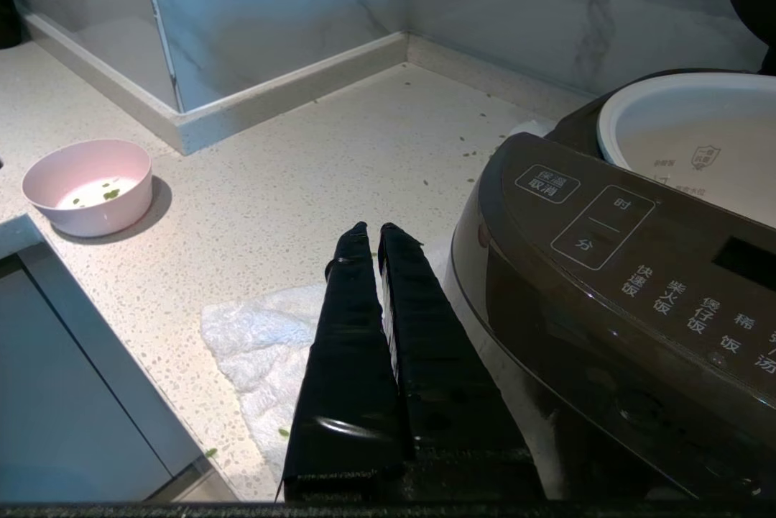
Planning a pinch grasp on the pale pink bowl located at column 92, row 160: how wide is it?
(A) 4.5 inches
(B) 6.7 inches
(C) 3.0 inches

A

